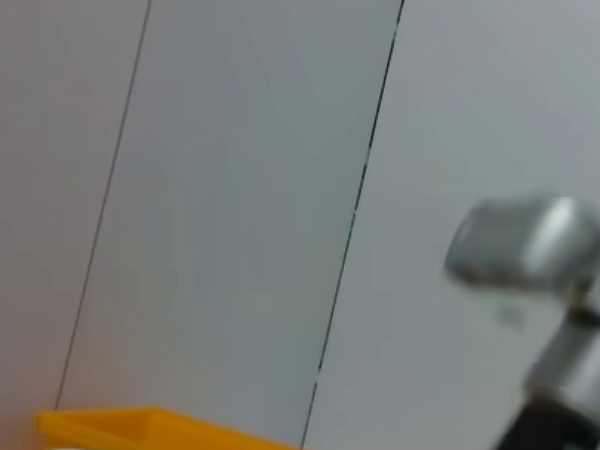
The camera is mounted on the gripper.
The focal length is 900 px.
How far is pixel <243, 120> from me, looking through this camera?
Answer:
809 mm.
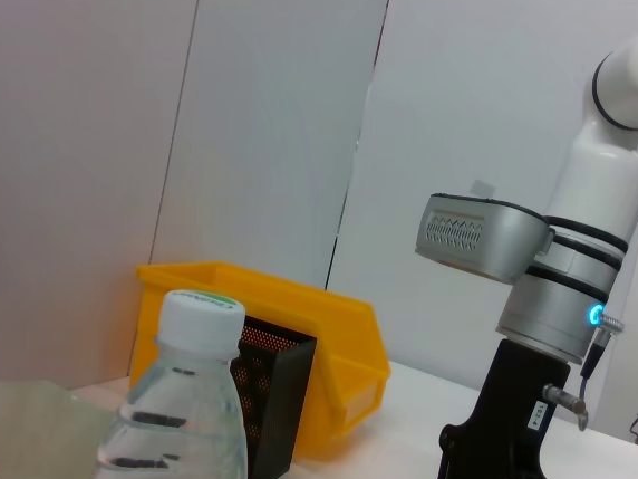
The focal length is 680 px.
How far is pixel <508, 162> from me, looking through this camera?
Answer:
943 mm.
